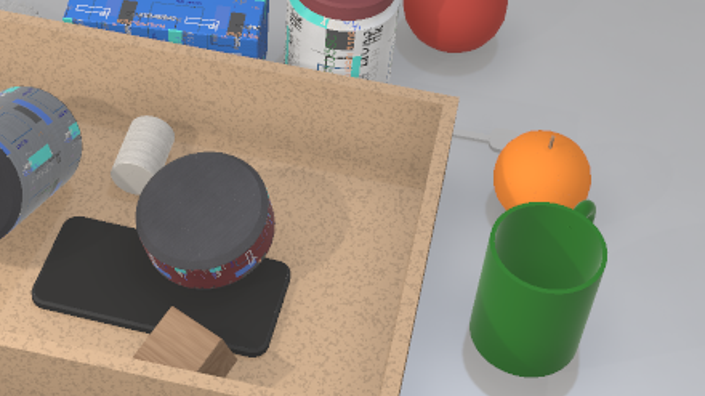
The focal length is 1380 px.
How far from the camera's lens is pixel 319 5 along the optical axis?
36.86 inches

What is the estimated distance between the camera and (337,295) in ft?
2.916

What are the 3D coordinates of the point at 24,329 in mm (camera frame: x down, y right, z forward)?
(81, -203, 853)

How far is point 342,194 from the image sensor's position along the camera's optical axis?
3.103 feet

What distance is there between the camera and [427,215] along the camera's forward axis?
2.769 ft

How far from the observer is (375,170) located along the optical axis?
96.3cm

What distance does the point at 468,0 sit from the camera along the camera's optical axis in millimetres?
999

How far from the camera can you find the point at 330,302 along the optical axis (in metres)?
0.885

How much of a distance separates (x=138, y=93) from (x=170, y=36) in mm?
48

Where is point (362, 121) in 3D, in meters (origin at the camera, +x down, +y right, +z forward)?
(-0.052, 0.007, 0.934)

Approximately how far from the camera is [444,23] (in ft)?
3.296
